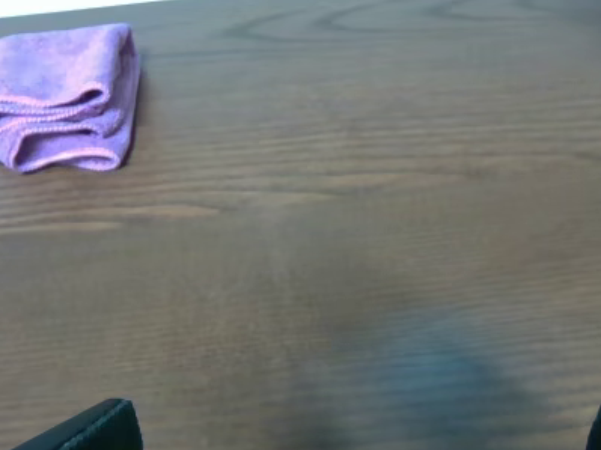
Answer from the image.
You point straight at the purple cloth seen at <45, 89> after moving 215 millimeters to the left and 27 millimeters up.
The along-axis distance from the fingertips to the purple cloth seen at <45, 89> works out to 277 millimeters.
